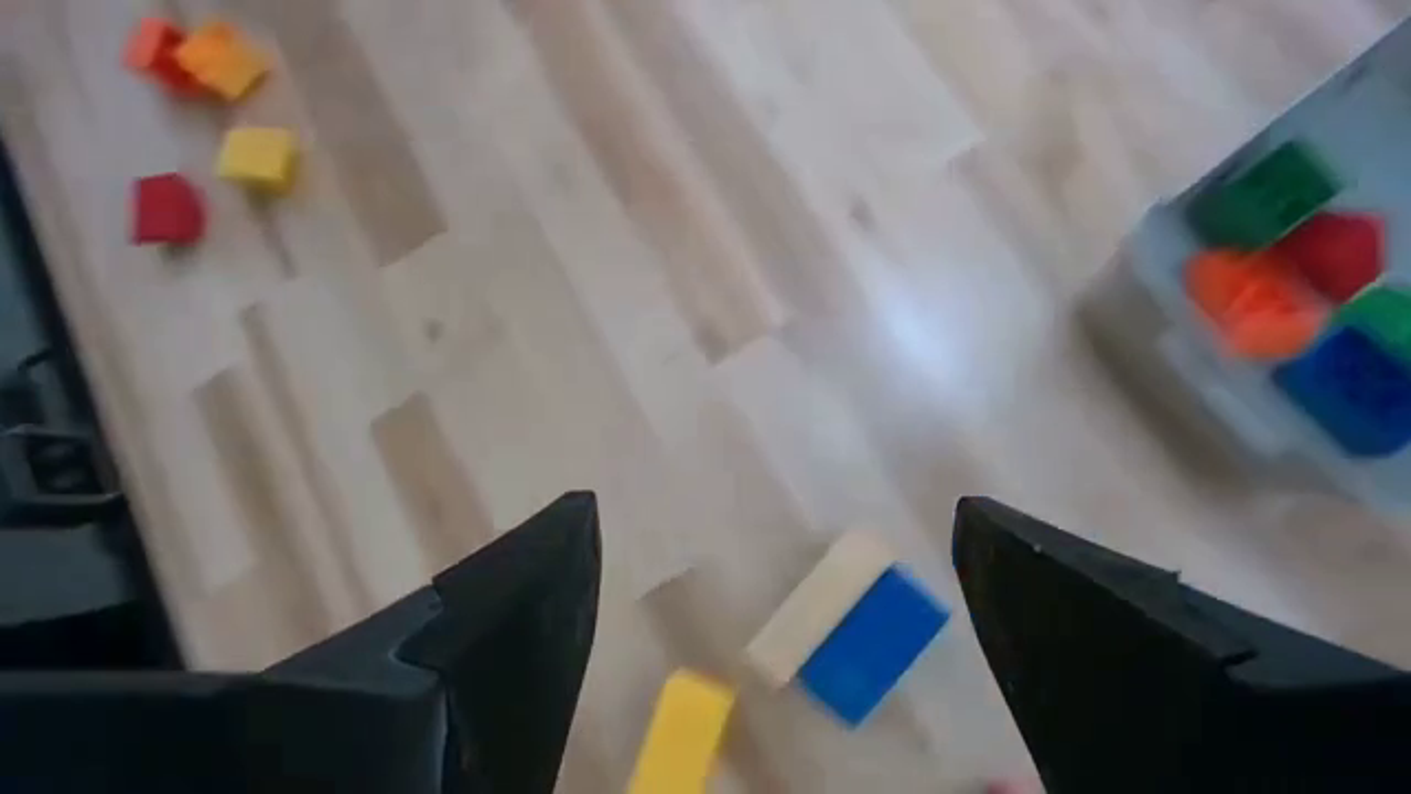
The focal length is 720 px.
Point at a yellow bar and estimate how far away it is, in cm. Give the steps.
Position in the image: (686, 728)
Edges: (648, 728), (719, 750)
Size in pixels = sqrt((719 - 648)**2 + (750 - 728)**2) = 74 px
Real size ~ 3.2 cm
Depth = focal length * real size / size in pixels = 720 * 3.2 / 74 = 31.1 cm
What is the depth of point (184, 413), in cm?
40.4
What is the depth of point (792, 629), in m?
0.32
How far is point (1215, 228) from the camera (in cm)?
31.4
